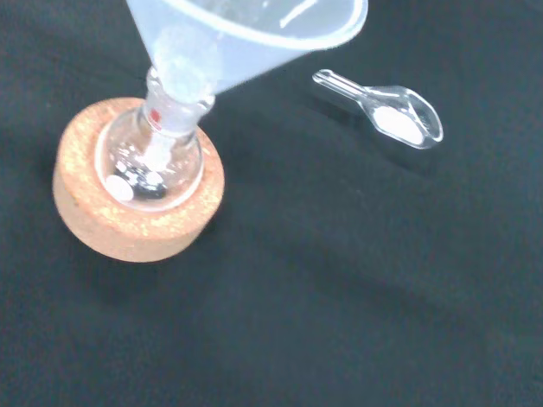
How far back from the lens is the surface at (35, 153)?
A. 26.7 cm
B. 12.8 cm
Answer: A.
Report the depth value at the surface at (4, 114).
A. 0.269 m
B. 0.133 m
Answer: A.
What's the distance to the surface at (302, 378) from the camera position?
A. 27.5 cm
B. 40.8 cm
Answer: A.
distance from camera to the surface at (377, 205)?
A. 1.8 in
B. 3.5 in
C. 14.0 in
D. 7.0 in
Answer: C.
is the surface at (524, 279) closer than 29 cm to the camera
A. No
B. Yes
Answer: A.
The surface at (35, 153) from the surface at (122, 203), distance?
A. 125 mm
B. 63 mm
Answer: B.
